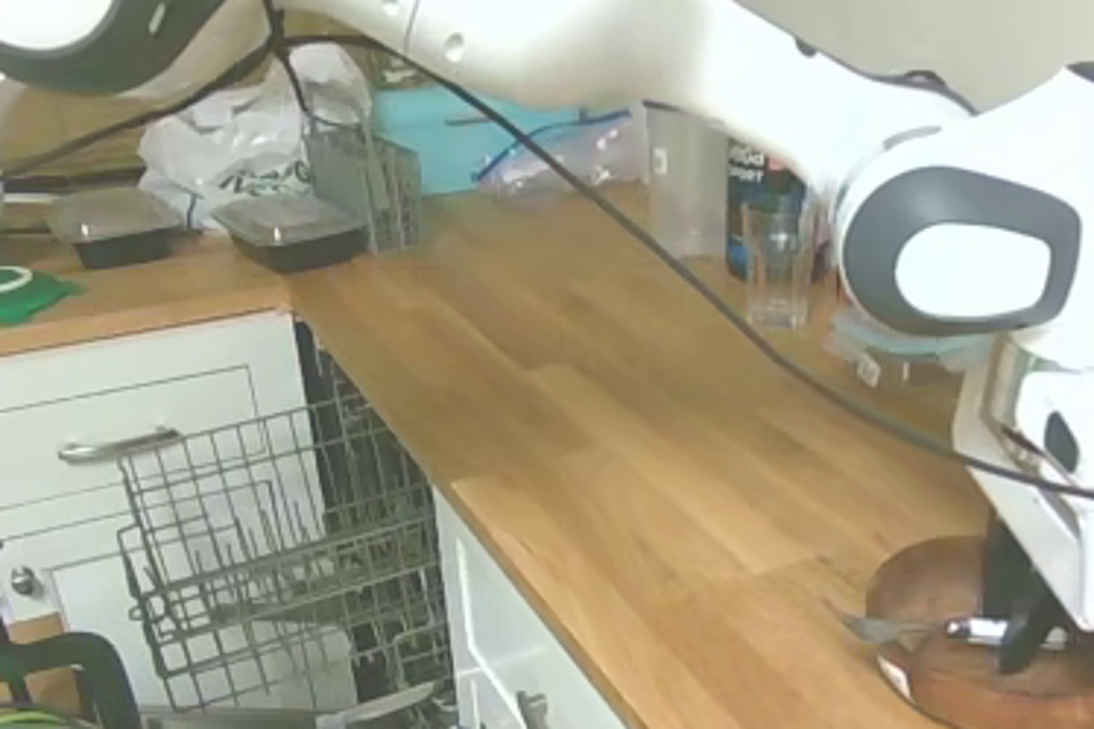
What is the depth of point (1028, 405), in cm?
57.6
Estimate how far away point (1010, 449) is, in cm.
64.9
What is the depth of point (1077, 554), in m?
0.575
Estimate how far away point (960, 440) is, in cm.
71.6
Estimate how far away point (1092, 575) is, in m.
0.555
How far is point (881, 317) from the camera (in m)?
0.546
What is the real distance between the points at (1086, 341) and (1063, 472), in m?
0.065
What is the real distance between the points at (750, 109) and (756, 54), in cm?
2.8
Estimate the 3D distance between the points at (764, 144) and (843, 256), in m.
0.113
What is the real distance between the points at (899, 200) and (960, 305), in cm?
5.7
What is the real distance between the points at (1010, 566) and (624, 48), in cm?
37.8
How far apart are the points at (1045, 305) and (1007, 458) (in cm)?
14.0
